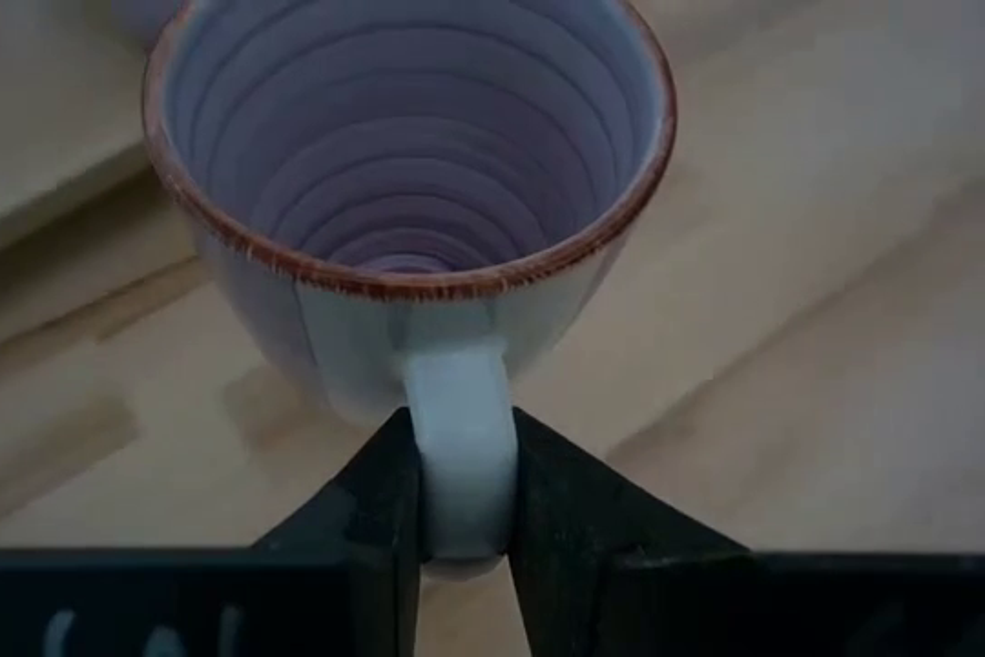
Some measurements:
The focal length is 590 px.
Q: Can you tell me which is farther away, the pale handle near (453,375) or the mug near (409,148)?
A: mug
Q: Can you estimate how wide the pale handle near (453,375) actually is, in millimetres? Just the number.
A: 14
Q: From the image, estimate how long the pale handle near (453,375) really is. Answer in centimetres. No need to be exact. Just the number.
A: 3
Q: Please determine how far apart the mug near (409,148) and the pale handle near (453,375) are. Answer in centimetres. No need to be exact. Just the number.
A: 8
